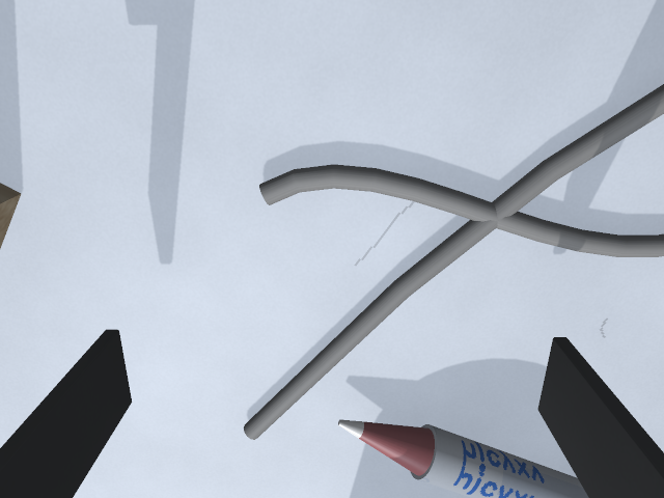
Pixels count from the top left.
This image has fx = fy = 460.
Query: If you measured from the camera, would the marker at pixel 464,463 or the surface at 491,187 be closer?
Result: the surface at 491,187
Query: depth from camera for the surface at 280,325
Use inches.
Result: 5.3 inches
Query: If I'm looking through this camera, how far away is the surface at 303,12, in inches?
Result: 4.1 inches
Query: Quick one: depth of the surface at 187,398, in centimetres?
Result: 14.7 centimetres
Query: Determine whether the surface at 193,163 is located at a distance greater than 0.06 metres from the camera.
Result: yes
